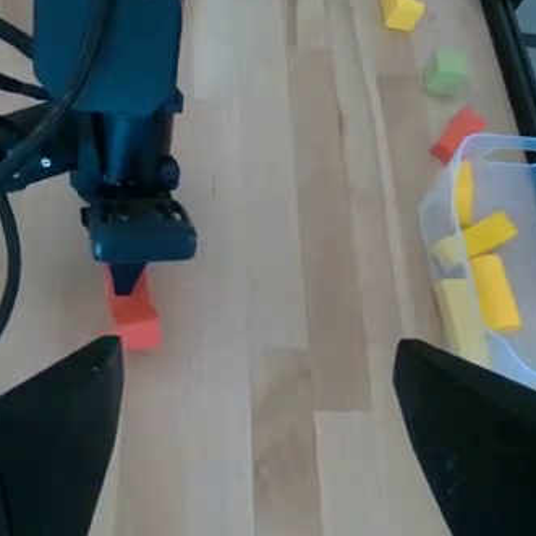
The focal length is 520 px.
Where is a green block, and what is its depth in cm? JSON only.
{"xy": [446, 75], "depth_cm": 53.5}
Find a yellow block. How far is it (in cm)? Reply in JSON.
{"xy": [501, 311], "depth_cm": 41.7}
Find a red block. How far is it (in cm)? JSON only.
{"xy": [460, 122], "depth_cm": 51.9}
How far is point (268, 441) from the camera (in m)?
0.379
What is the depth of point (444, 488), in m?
0.087
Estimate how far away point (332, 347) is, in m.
0.415
